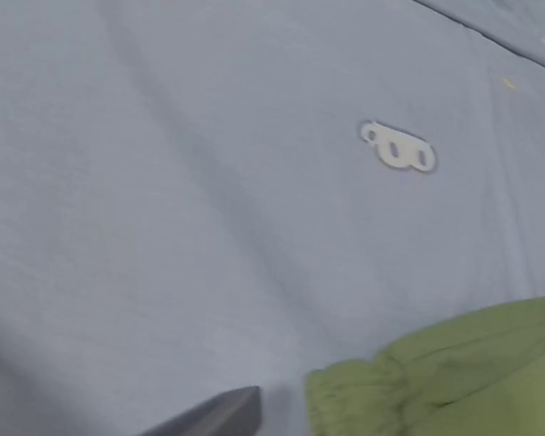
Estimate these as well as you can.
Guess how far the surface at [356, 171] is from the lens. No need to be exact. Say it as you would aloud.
nineteen centimetres
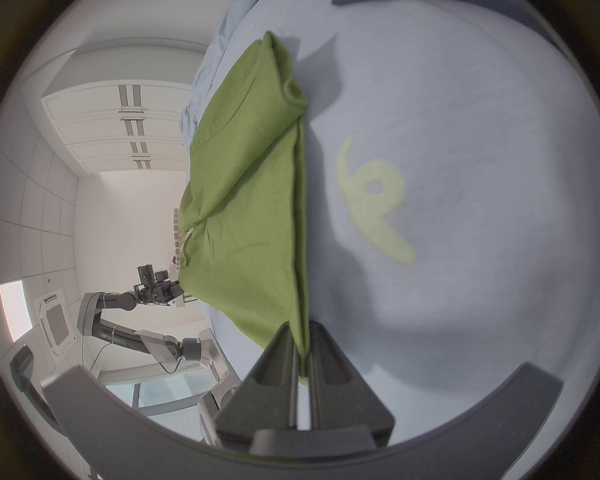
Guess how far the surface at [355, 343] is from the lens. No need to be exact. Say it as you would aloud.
seven centimetres
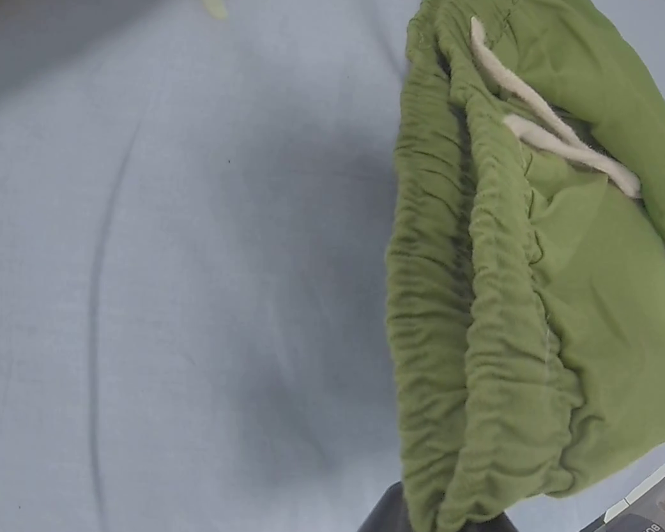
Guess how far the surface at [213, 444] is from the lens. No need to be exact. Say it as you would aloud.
ten centimetres
